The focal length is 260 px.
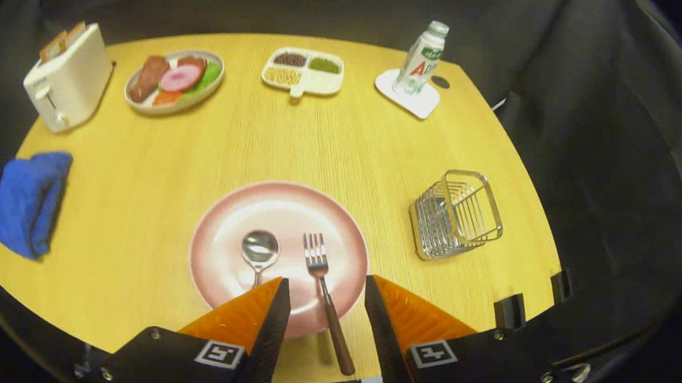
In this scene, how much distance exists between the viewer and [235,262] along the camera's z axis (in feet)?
0.863

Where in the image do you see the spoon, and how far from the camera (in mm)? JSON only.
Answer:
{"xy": [259, 252], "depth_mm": 267}

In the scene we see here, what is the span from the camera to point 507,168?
19.37 inches

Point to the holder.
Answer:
[456, 215]

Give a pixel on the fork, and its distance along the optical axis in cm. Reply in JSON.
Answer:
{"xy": [327, 299], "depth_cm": 25.6}

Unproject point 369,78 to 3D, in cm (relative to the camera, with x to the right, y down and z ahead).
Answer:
(7.0, -30.2, 56.3)

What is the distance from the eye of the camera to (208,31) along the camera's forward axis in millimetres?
508

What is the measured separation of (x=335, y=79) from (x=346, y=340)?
0.525m

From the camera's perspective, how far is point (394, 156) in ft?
1.393

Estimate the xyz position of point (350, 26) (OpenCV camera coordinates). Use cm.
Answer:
(3.0, -49.6, 56.5)

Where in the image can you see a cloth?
(28,202)

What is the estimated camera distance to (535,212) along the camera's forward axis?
1.443 ft

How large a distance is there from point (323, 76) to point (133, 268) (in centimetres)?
51.2

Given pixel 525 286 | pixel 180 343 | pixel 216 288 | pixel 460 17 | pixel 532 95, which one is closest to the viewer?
pixel 180 343

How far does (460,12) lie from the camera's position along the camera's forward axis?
0.512 meters

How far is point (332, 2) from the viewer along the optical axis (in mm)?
484

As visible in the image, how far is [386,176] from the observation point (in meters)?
0.396

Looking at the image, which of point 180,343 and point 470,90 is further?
point 470,90

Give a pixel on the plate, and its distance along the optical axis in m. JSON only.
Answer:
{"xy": [230, 232], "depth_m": 0.278}

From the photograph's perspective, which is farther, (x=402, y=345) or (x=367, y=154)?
(x=367, y=154)

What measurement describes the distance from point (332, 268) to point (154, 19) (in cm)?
78.9

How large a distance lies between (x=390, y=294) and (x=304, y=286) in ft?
0.552
